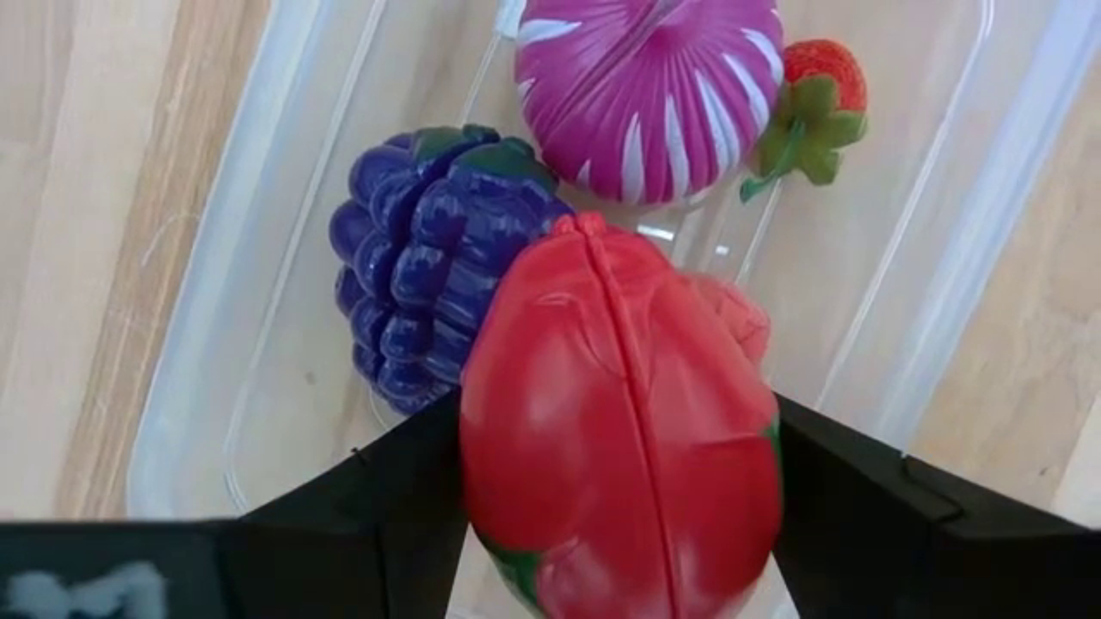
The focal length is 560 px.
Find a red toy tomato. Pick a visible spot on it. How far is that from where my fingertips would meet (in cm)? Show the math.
Where the fingertips would meet: pixel (606, 407), depth ~ 10.9 cm
Red toy tomato: pixel (616, 430), depth ~ 7.1 cm
Forward = object depth - fingertip depth = 7.1 - 10.9 = -3.8 cm
Right of the fingertips ~ -0.2 cm
Down from the fingertips ~ -0.3 cm
Total distance = sqrt(forward**2 + right**2 + down**2) = sqrt((-3.8)**2 + (-0.2)**2 + (-0.3)**2) = 3.8 cm
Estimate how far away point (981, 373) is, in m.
0.147
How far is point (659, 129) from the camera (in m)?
0.104
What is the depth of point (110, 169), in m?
0.146
